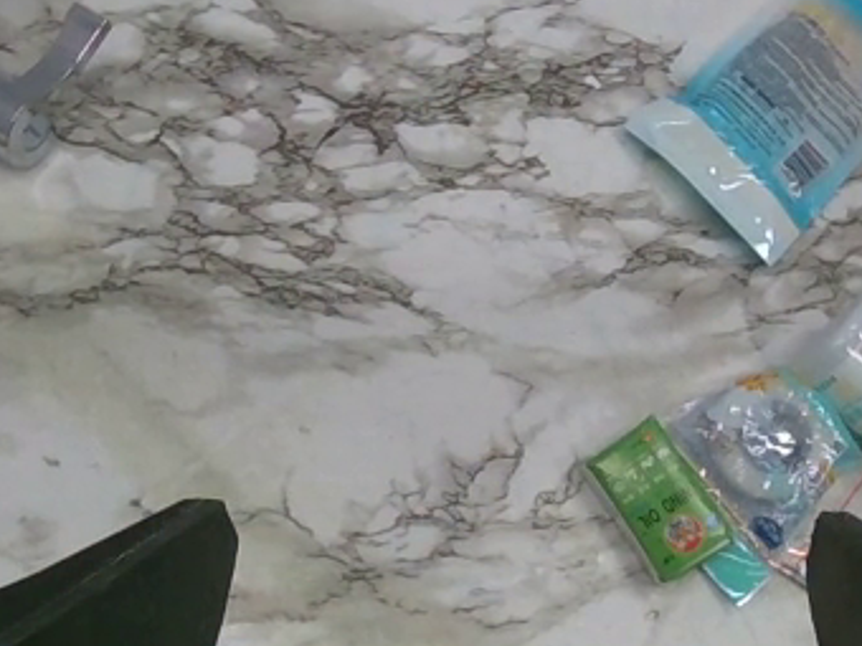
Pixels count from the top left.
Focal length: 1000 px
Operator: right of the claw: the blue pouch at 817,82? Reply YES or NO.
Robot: YES.
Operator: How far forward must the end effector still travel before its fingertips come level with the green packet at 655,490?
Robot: 14.7 cm forward.
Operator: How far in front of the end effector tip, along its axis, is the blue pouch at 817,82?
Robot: Estimated 35.9 cm.
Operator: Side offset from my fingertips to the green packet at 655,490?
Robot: That's 4.7 cm to the right.
